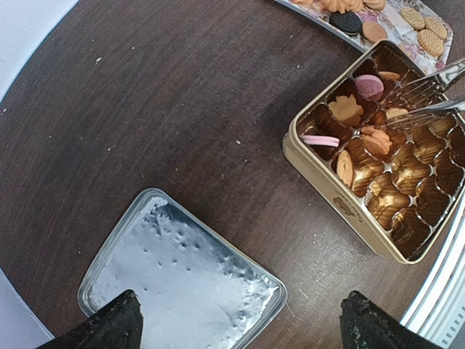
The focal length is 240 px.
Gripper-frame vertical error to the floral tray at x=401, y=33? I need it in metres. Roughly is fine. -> 0.18 up
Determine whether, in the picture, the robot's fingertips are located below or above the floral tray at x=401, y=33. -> below
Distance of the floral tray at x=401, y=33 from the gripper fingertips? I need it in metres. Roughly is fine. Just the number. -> 0.41
